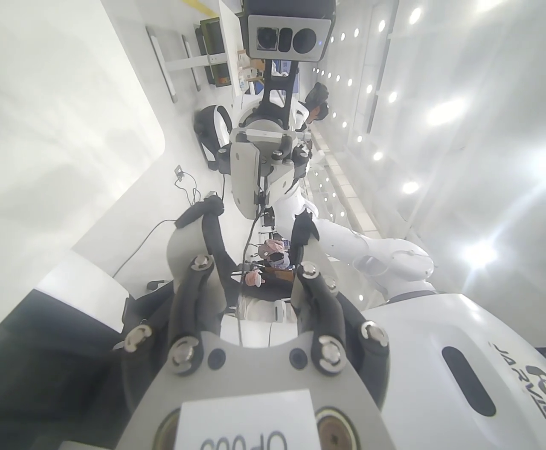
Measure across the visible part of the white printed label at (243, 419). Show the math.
Real size ≈ 3.3 cm
Edges: (178, 419), (315, 419)
Size in the image = 315 − 178 = 137 px
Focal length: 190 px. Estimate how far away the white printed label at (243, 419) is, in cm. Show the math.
Depth = focal length × real size ÷ size in the image = 190 × 3.3 ÷ 137 = 4.6 cm
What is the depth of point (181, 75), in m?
1.898
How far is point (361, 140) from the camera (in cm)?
564.2
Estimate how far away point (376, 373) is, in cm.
6.1
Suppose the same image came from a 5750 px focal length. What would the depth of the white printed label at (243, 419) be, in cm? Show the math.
Depth = focal length × real size ÷ size in the image = 5750 × 3.3 ÷ 137 = 138.5 cm
